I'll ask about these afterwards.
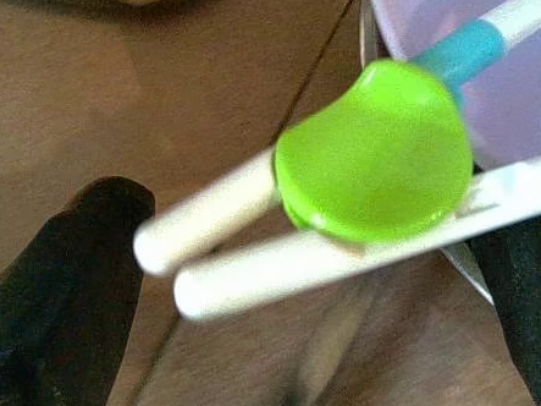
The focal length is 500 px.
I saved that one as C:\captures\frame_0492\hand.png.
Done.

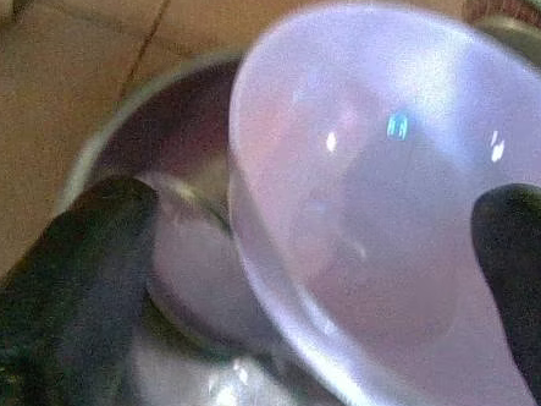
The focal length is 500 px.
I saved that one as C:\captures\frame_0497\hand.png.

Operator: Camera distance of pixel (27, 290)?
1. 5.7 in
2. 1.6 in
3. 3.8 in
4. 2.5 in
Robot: 4
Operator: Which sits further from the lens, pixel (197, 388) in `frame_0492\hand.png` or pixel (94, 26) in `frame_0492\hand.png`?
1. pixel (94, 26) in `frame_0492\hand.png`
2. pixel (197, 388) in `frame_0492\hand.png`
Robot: 1
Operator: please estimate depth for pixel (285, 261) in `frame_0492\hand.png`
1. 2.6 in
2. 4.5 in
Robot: 1
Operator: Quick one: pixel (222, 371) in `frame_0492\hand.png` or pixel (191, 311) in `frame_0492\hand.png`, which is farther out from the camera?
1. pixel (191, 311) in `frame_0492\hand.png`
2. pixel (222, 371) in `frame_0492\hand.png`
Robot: 2
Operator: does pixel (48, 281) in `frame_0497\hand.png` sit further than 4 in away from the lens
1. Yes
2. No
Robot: 2
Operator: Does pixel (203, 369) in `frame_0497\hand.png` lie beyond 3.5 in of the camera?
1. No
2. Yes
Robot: 2
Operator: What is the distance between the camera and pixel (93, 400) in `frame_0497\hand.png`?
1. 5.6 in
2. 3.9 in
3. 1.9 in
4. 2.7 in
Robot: 4
